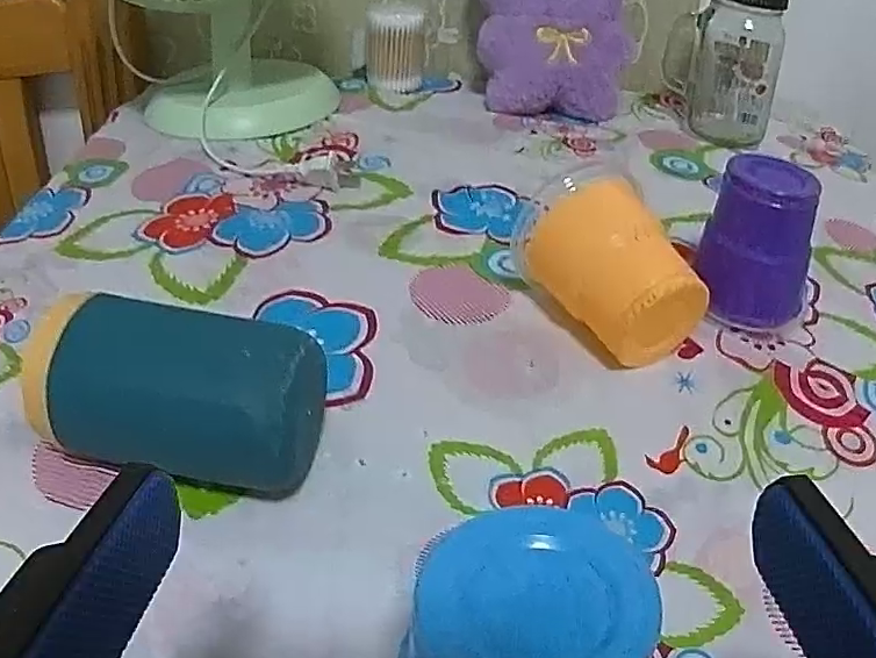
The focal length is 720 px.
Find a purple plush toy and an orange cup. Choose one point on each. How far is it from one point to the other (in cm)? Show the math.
Purple plush toy: at (554, 45), depth ≈ 58.4 cm
Orange cup: at (593, 245), depth ≈ 32.3 cm
Offset in the image plane ≈ 17.9 cm
Depth offset = 58.4 - 32.3 = 26.1 cm
Total distance = sqrt(offset in the image plane^2 + depth offset^2) = sqrt(17.9^2 + 26.1^2) = 31.6 cm
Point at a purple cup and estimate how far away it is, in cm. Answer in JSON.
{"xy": [754, 245], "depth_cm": 34.1}
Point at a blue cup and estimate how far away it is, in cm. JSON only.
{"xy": [535, 628], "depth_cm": 13.0}
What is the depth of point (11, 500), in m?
0.231
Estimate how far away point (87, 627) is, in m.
0.075
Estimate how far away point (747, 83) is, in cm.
56.7
